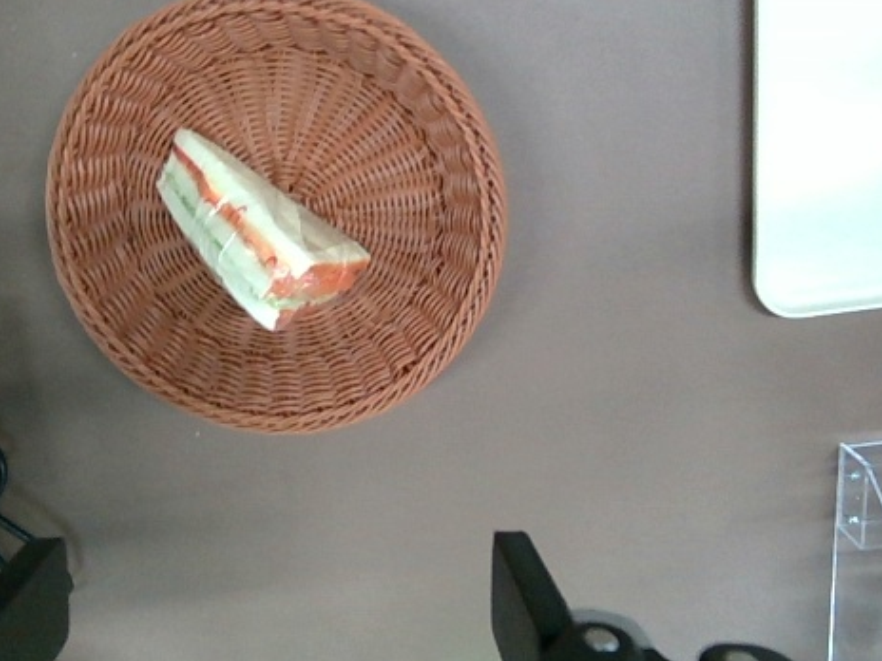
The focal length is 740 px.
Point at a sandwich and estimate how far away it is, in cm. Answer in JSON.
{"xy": [257, 230], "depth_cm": 44.2}
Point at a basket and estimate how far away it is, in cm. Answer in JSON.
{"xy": [421, 109], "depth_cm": 48.2}
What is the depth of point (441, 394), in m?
0.56
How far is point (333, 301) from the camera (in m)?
0.53
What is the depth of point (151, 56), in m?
0.47
